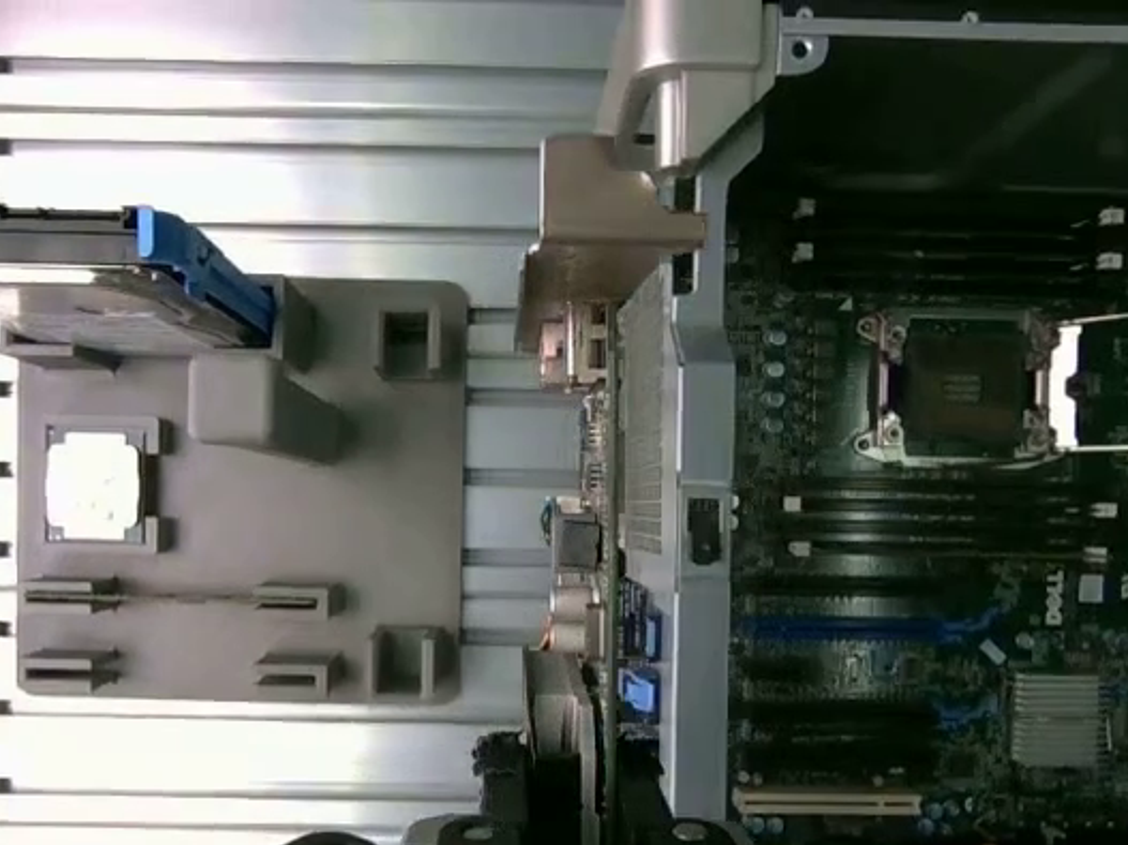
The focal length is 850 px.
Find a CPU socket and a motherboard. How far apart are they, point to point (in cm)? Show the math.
CPU socket: pixel (962, 379), depth ≈ 39.8 cm
Motherboard: pixel (972, 540), depth ≈ 40.1 cm
Gap in the image plane ≈ 7.7 cm
Depth gap = 40.1 - 39.8 = 0.3 cm
Total distance = √(gap in the image plane² + depth gap²) = √(7.7² + 0.3²) = 7.7 cm
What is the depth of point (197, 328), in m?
0.335
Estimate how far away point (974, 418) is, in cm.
39.9
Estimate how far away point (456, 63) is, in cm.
41.1
